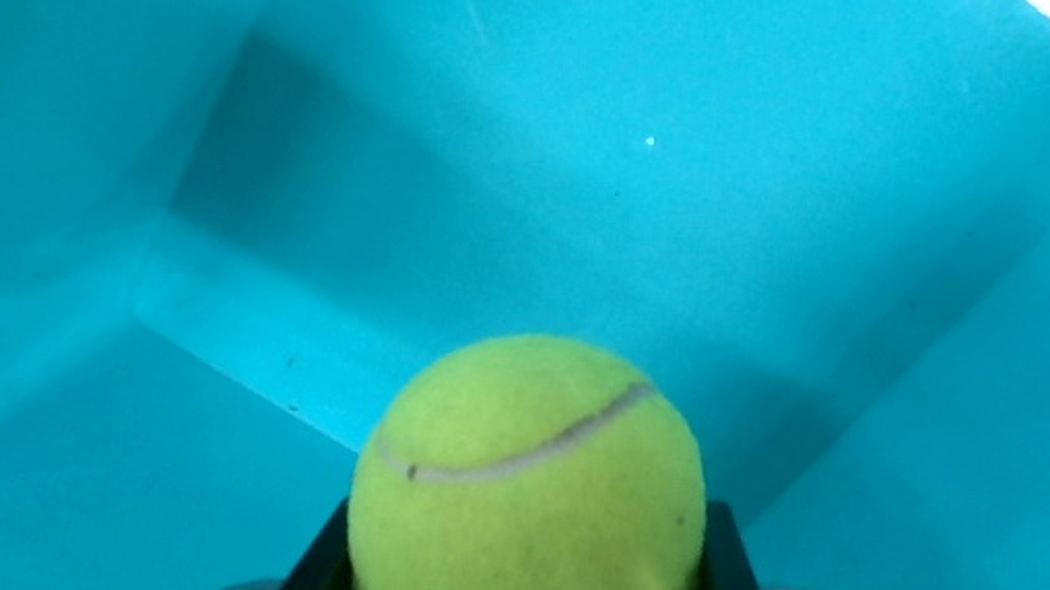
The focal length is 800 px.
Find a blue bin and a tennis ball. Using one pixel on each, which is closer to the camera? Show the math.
Blue bin: at (805, 81), depth ≈ 22.0 cm
Tennis ball: at (531, 502), depth ≈ 12.6 cm
Comparison: 12.6 < 22.0
Answer: tennis ball
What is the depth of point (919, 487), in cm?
21.8
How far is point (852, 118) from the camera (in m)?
0.222
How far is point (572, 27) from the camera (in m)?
0.220
